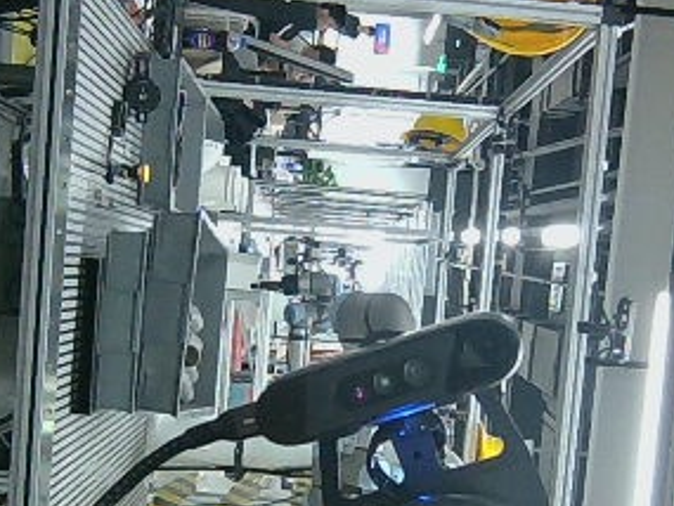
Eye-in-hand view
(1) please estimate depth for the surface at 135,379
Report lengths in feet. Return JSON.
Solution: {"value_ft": 7.0}
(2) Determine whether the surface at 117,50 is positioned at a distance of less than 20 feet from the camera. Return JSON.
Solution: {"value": true}
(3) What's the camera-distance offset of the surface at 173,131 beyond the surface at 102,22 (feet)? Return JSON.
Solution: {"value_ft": 1.3}
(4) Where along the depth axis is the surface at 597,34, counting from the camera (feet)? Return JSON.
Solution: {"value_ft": 7.0}
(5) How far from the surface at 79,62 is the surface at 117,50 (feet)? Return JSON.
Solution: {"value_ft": 1.0}
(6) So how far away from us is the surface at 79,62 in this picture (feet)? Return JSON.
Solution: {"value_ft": 6.5}
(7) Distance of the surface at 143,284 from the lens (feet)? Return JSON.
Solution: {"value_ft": 7.1}
